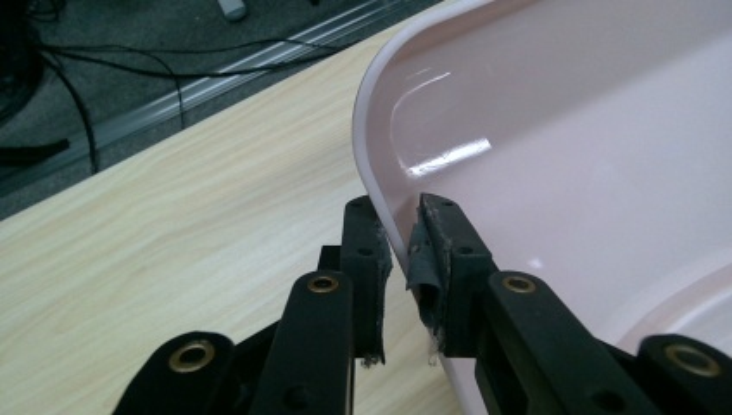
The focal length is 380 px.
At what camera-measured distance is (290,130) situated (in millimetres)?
325

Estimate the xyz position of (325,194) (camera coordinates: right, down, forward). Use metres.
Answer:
(-0.033, -0.011, 0.302)

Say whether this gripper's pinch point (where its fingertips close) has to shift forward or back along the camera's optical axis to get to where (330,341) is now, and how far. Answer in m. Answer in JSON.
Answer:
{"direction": "back", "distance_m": 0.055}

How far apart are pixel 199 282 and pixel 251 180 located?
90mm

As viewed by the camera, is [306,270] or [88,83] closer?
[306,270]

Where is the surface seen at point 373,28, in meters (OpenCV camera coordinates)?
(0.024, -0.555, 1.158)

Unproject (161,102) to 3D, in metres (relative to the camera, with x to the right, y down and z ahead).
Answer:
(-0.613, -0.314, 1.116)

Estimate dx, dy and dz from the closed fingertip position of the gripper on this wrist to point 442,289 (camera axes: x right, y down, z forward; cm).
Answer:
(0.7, 1.0, -3.2)

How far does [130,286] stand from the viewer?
289mm

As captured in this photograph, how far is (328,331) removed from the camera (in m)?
0.061

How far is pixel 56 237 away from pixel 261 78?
0.912 metres

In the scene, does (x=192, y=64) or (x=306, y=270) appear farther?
(x=192, y=64)

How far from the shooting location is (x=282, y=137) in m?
0.323

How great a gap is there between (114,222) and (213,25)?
111.6 centimetres

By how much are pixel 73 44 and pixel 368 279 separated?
1.580 meters

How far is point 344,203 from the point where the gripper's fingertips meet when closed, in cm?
18.7

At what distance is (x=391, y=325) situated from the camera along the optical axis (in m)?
0.265

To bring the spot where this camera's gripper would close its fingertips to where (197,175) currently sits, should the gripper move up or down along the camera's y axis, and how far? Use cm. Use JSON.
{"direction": "up", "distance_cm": 3.5}

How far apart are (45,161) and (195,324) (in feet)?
3.730

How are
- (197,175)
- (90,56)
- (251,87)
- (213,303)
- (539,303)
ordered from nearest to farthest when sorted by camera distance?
(539,303), (213,303), (197,175), (251,87), (90,56)

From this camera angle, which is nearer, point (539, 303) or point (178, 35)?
point (539, 303)

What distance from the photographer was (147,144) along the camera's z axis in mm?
1070

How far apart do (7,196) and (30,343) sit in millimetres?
1070

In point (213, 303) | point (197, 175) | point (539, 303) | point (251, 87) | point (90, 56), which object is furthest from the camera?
point (90, 56)

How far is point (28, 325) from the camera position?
0.285 meters

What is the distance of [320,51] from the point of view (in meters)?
1.142

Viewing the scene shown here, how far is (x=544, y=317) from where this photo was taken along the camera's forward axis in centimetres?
6.3
